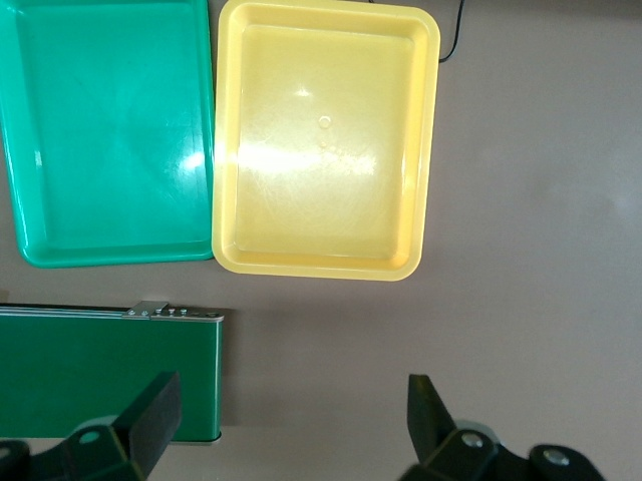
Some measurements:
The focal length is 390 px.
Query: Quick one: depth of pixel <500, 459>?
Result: 10.0 cm
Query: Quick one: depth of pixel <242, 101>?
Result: 48.8 cm
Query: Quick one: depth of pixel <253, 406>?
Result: 54.0 cm
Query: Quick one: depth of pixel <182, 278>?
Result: 51.4 cm
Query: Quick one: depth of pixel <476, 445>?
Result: 10.1 cm
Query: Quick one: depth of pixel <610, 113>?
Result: 51.6 cm
